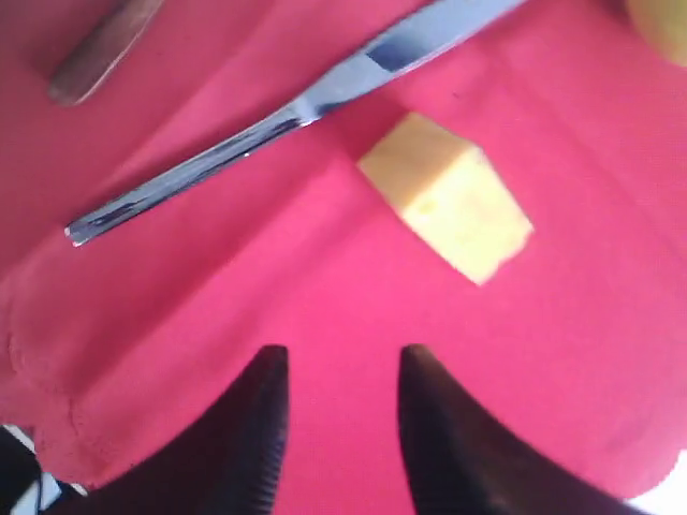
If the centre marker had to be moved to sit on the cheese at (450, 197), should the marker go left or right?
Right.
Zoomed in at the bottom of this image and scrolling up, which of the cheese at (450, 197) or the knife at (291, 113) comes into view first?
The cheese.
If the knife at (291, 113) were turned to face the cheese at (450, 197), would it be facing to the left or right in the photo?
Right.
